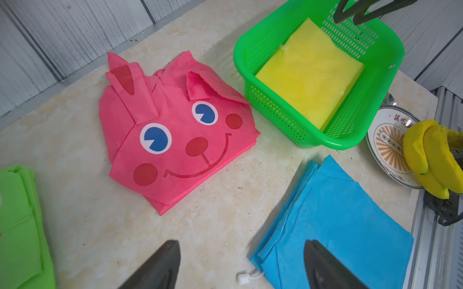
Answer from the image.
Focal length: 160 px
Along the gripper's own axes, the cloth at x=177, y=121 is offset from the fingertips by 4.2 inches to the left, 0.0 inches up and 8.9 inches forward.
